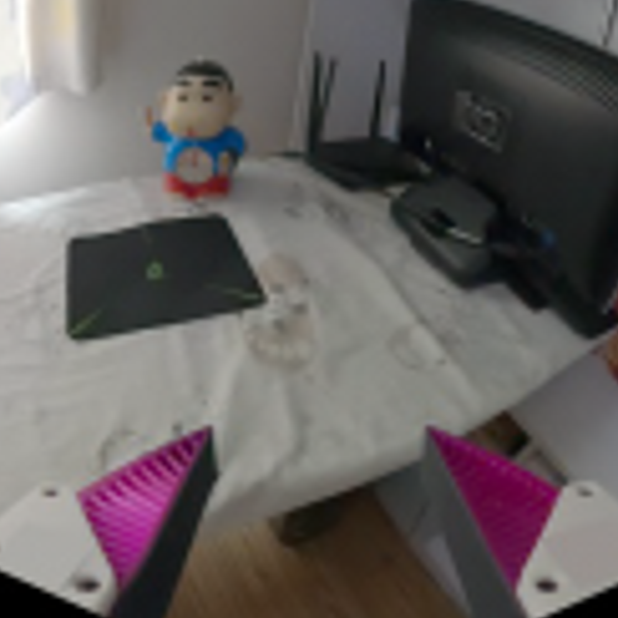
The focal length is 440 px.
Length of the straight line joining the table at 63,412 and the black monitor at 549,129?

25.8 in

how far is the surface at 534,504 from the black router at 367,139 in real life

36.1 in

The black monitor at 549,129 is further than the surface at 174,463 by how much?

13.6 in

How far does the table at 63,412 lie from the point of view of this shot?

15.5 in

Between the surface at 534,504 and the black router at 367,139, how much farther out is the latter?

32.0 in

